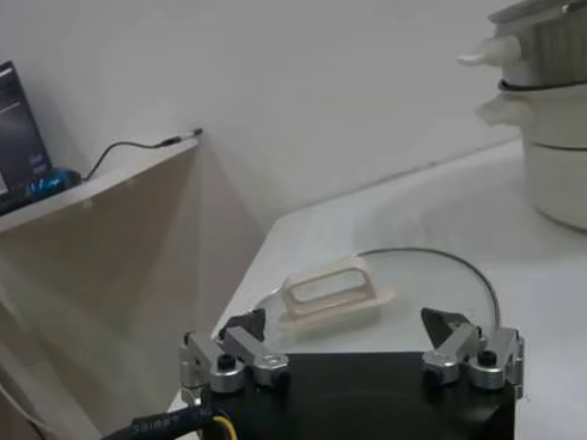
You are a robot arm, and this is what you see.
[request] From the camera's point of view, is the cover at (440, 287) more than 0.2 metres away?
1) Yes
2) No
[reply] 1
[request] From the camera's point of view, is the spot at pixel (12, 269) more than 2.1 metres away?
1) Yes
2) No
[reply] 2
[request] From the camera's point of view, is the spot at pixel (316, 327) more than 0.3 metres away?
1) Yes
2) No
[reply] 1
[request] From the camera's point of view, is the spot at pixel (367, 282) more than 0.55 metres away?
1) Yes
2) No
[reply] 2
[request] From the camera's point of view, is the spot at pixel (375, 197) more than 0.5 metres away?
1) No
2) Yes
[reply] 2
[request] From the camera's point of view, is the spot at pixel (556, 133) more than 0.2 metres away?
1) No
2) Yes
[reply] 2
